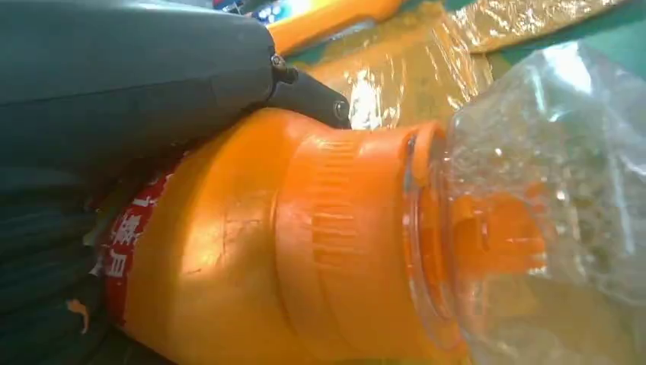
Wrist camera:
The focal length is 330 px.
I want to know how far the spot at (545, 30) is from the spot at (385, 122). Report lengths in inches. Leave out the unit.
5.9
